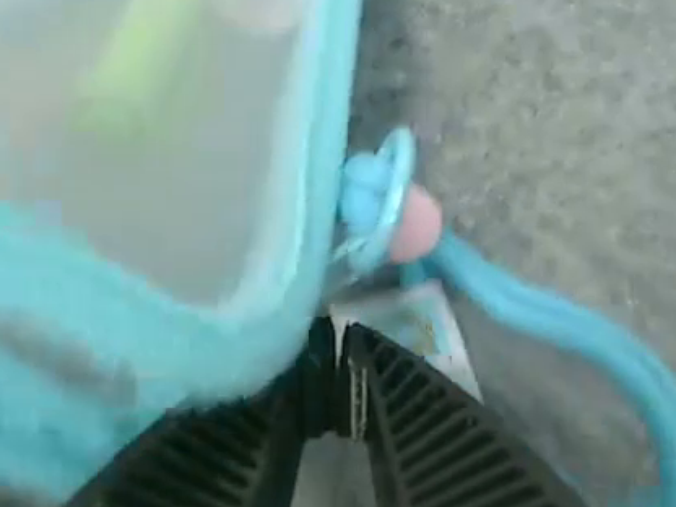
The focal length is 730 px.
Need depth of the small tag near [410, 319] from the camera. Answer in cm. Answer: 16.7 cm
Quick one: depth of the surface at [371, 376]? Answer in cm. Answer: 11.4 cm
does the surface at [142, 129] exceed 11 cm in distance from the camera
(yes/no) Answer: yes
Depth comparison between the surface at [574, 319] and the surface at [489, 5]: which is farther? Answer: the surface at [489, 5]
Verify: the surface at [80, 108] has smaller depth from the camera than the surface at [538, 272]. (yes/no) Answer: yes
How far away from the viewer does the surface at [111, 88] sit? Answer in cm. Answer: 15.7 cm
